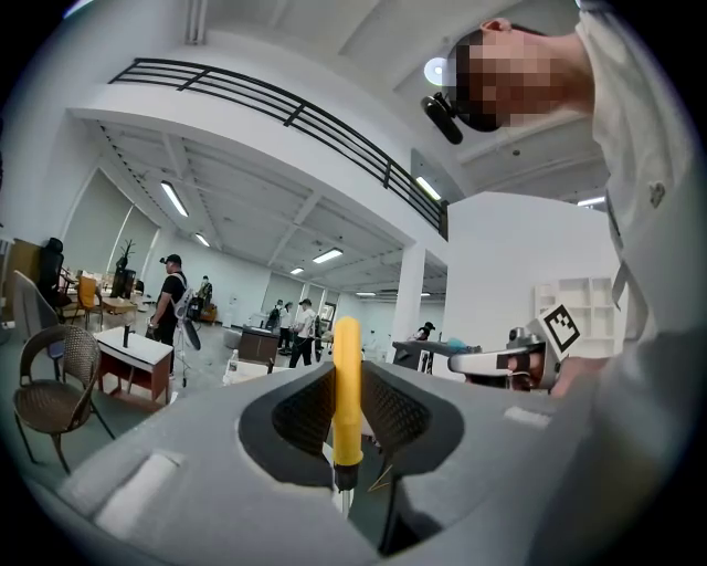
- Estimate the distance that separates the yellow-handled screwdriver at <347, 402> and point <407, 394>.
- around 5.3 cm
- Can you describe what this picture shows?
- A gripper holds a yellow-handled tool in a large white room with an upper balcony, while several people stand among tables and chairs in the background.
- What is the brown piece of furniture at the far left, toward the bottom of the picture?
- It is a chair with a rounded back.
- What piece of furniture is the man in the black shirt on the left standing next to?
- He is standing next to a small table with a white top.
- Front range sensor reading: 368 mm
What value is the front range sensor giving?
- 368 mm
